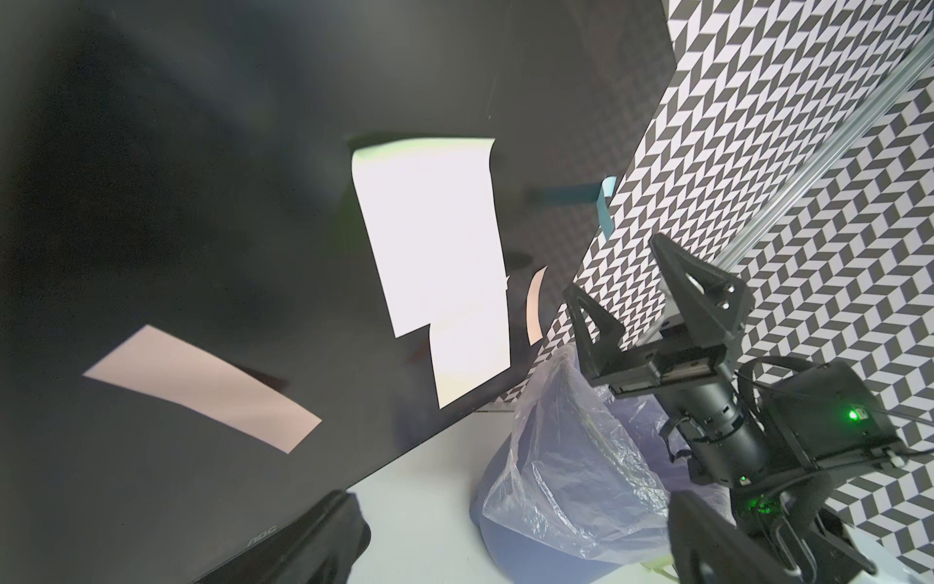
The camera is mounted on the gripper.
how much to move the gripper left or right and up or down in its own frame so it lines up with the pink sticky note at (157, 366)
Shift 10.6 centimetres to the left and 2.4 centimetres up.
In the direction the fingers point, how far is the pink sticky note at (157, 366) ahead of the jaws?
The pink sticky note at (157, 366): 2.4 centimetres.
